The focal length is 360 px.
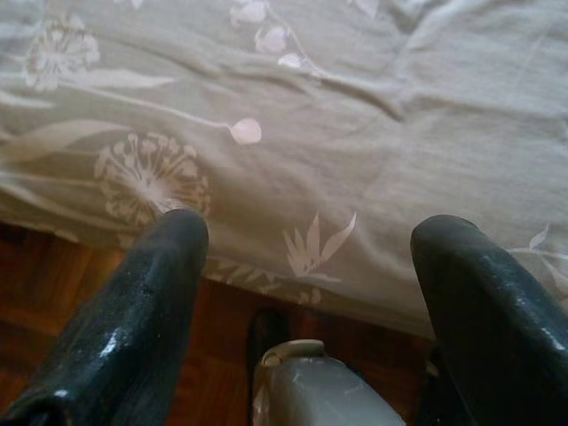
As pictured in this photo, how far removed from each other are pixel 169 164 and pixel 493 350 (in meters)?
0.20

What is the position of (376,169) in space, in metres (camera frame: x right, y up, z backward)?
(0.057, 0.026, -0.220)

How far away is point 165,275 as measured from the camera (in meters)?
0.07

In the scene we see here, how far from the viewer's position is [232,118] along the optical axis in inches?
8.75

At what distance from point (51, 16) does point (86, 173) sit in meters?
0.10

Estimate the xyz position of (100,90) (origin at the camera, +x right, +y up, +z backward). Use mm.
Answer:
(-117, 77, -224)

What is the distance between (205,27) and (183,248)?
200mm

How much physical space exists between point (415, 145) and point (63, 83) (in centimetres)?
22.7

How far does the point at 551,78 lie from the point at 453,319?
0.23m

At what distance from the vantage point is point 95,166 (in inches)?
9.19

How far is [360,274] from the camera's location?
0.781 ft

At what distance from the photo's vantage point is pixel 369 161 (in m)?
0.22

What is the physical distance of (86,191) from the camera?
0.792 feet

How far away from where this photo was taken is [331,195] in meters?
0.22

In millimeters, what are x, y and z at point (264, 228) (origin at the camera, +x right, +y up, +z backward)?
(-13, -11, -236)

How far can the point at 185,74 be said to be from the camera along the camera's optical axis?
225 millimetres

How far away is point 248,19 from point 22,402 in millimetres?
239

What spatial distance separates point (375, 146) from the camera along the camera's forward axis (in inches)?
8.70
